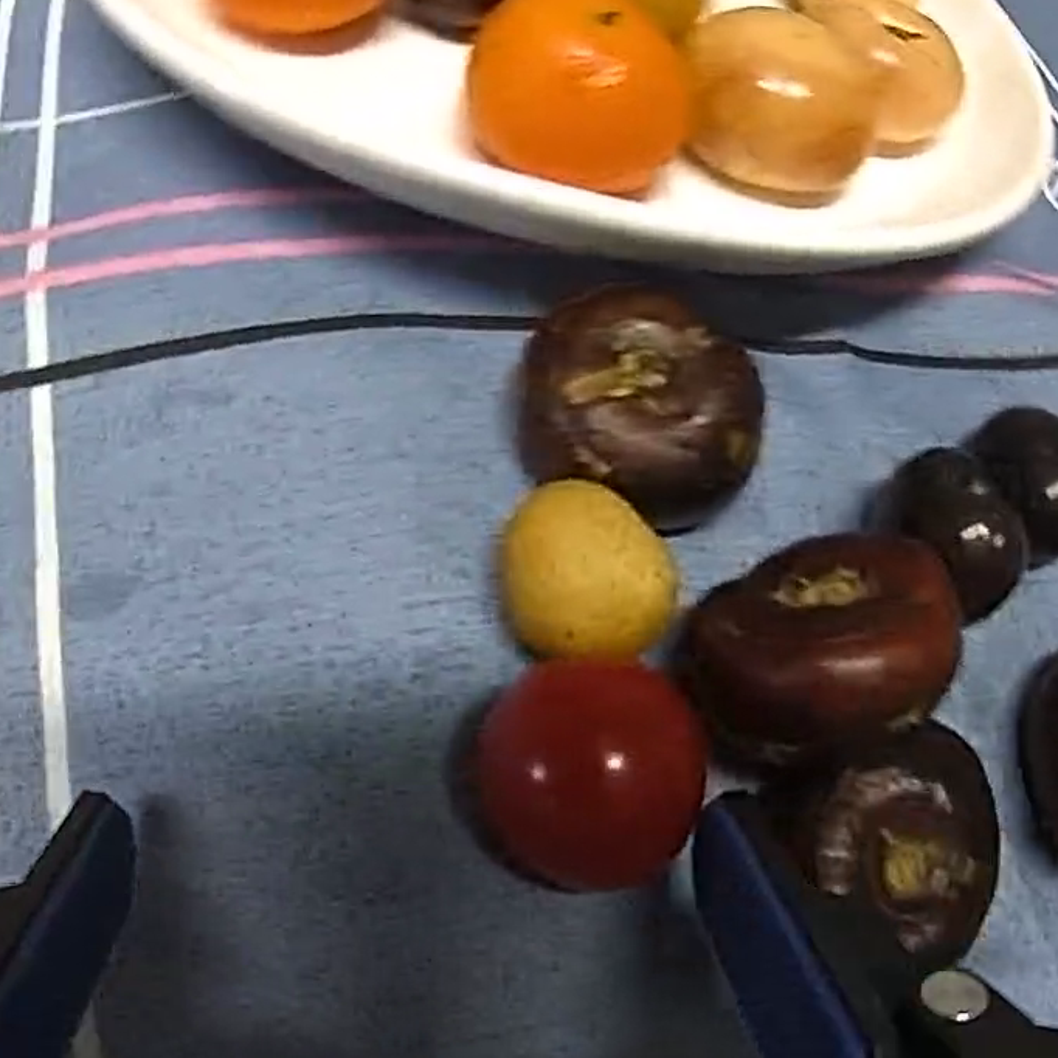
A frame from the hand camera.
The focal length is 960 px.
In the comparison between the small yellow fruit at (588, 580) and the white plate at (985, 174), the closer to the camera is the small yellow fruit.
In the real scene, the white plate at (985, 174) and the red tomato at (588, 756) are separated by 17.2 cm, point to point.
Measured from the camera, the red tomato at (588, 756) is 11.6 cm away.
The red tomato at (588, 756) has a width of 3.0 cm.
